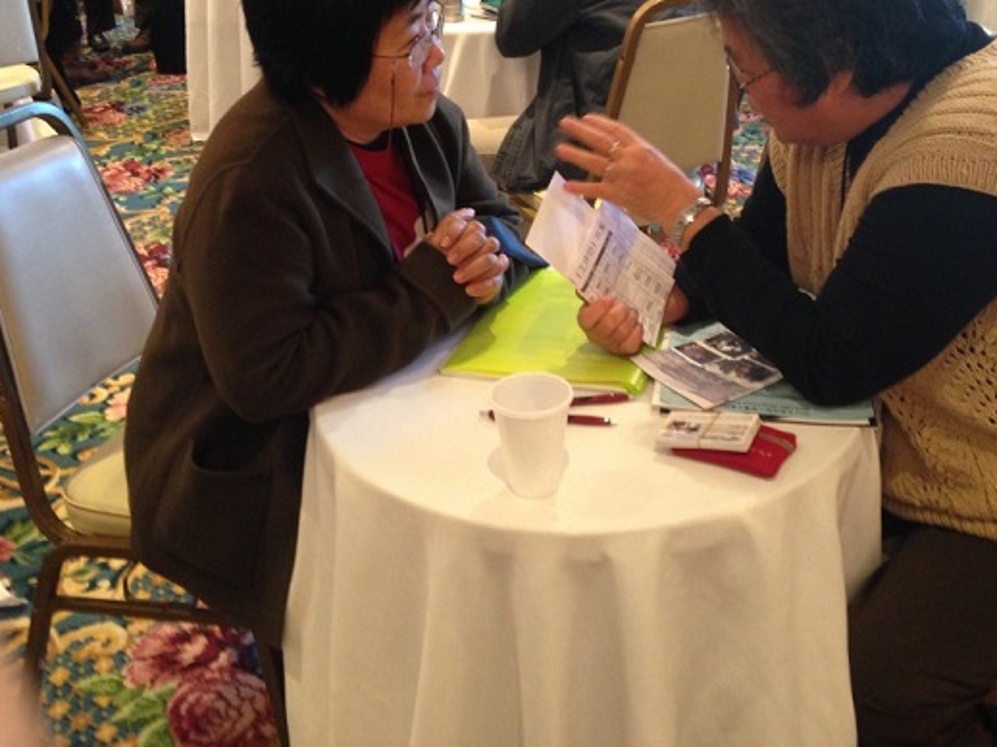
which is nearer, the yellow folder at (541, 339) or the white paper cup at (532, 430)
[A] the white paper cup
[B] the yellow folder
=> [A] the white paper cup
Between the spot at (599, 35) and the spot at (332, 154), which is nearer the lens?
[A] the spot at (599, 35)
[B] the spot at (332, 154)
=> [B] the spot at (332, 154)
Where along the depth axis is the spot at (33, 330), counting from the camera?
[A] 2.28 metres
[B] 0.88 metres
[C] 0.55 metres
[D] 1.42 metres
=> [A] 2.28 metres
